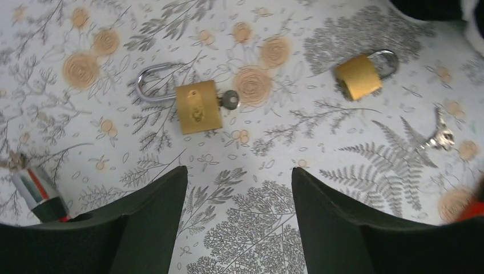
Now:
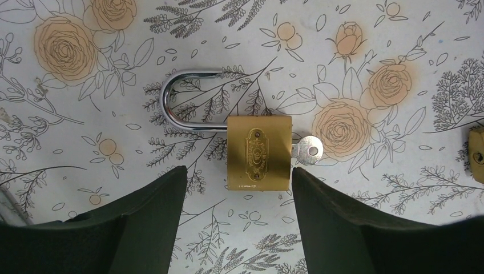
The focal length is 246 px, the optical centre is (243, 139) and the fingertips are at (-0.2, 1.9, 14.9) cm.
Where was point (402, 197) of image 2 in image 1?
[308, 125]
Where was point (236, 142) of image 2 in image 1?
[182, 100]
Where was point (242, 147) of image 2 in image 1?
[186, 103]
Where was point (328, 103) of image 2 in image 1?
[239, 71]
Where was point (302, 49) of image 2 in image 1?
[215, 43]
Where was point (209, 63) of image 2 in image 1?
[162, 61]
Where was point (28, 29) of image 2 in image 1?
[60, 63]
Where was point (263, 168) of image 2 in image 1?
[201, 113]
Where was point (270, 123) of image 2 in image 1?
[201, 85]
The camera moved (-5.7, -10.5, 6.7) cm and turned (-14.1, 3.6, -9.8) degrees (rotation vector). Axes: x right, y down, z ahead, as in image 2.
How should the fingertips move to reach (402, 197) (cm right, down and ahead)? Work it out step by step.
Match in image 1: (308, 125)
Lens distortion: small
With the camera's turn undone = (308, 125) rotated by (14.1, -3.6, 9.8) degrees = (301, 74)
Disparity in y = 74 - 197 = -123 px
Pixels from centre = 74 - 139 = -65 px
Depth = (focal length · move down - pixels from centre · move ahead) / disparity = (246 · (-10.5) - (-65) · 6.7) / (-123) = (-2583 - (-435.5)) / (-123) = -2147.5 / (-123) = 17.5 cm
Right of the camera ≈ 11.5 cm
Down from the camera ≈ 4.1 cm
Offset = (right, down, depth) - fingertips = (11.5, 4.1, 17.5) - (-0.2, 1.9, 14.9) = (11.7, 2.2, 2.6) cm
Between the fingers? no
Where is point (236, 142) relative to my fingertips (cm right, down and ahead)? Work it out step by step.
Match in image 1: (182, 100)
Lens distortion: small
With the camera's turn undone = (182, 100) rotated by (14.1, -3.6, 9.8) degrees = (174, 20)
Disparity in y = 20 - 142 = -122 px
Pixels from centre = 20 - 139 = -119 px
Depth = (focal length · move down - pixels from centre · move ahead) / disparity = (246 · (-10.5) - (-119) · 6.7) / (-122) = (-2583 - (-797.3)) / (-122) = -1785.7 / (-122) = 14.6 cm
Right of the camera = (x - centre x) · depth / focal length = (236 - 243) · 14.6 / 246 = -0.4 cm
Down from the camera = (y - centre y) · depth / focal length = (142 - 139) · 14.6 / 246 = 0.2 cm
Offset = (right, down, depth) - fingertips = (-0.4, 0.2, 14.6) - (-0.2, 1.9, 14.9) = (-0.2, -1.7, -0.3) cm
Between the fingers? maybe
